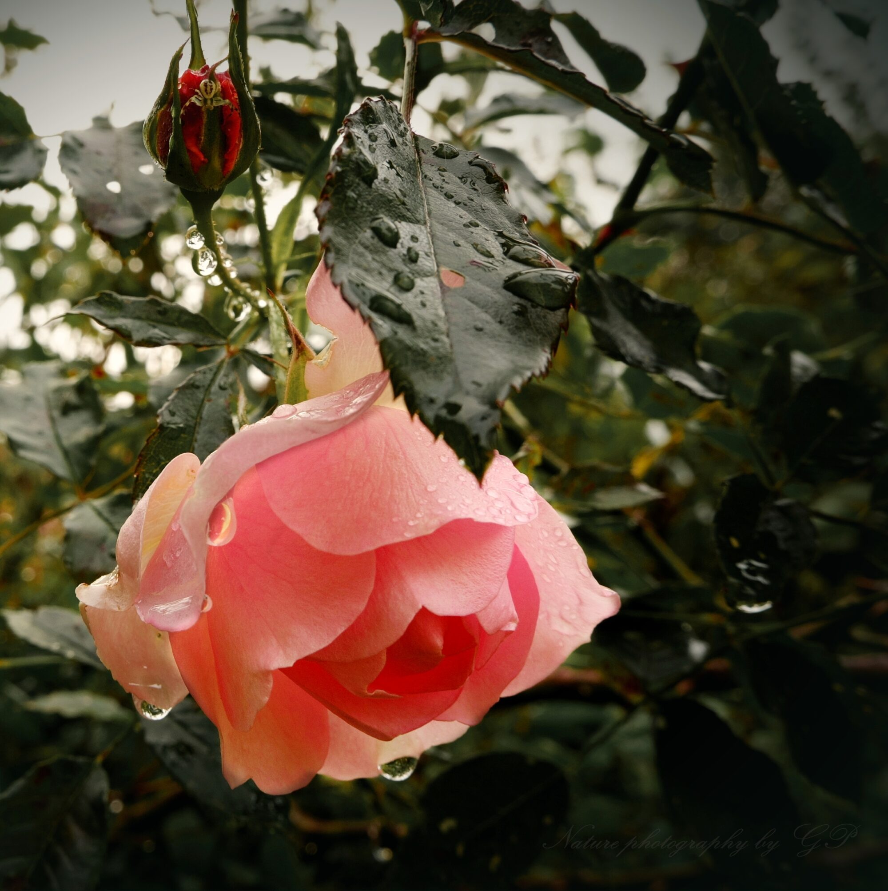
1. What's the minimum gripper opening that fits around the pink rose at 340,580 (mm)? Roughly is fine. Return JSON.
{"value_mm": 78}
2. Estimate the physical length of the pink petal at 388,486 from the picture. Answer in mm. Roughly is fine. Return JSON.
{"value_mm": 50}
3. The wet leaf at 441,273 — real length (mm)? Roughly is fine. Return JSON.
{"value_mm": 51}
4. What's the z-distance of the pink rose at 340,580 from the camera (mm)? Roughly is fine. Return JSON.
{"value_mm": 151}
